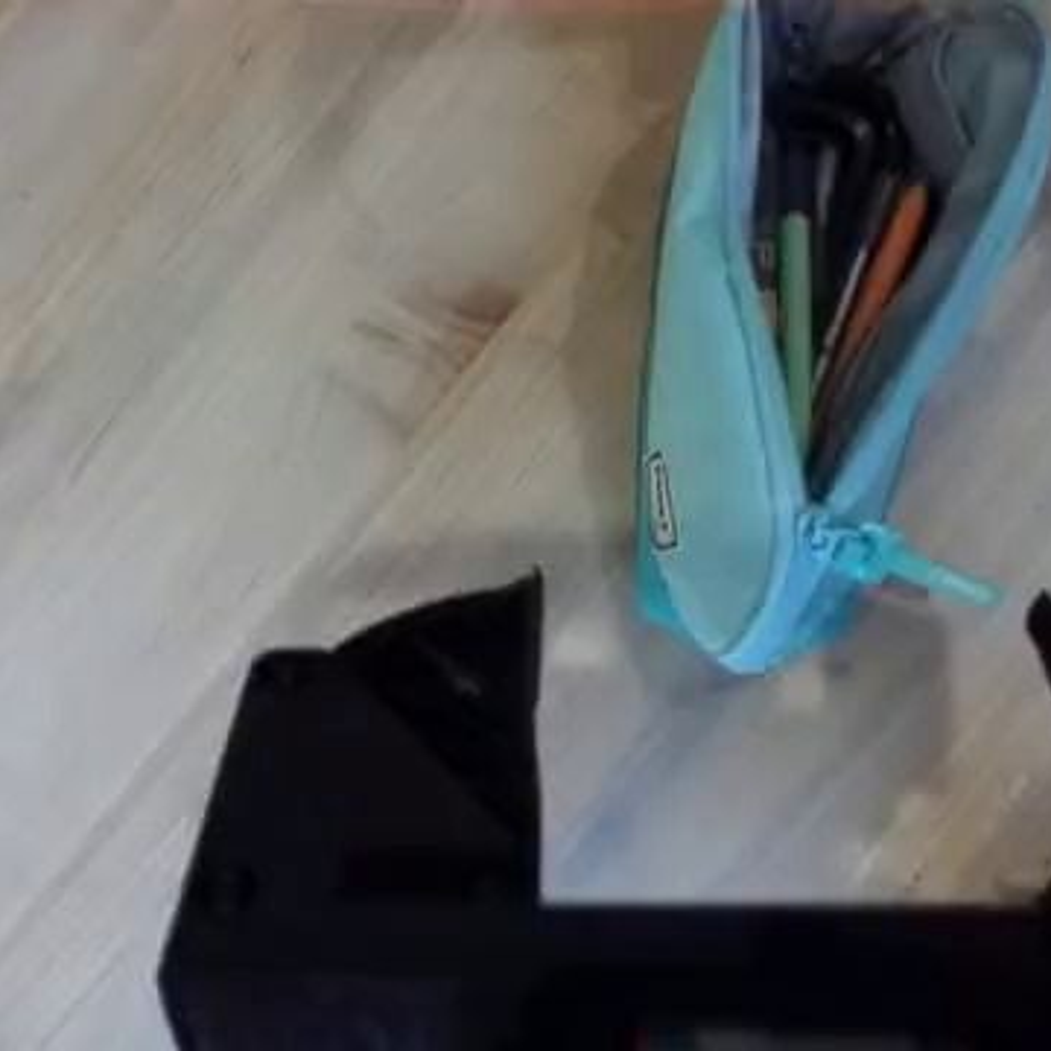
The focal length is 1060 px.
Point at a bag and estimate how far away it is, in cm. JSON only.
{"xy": [716, 439], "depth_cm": 33.2}
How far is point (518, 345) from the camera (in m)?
0.411
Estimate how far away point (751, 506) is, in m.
0.320
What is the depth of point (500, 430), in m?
0.409
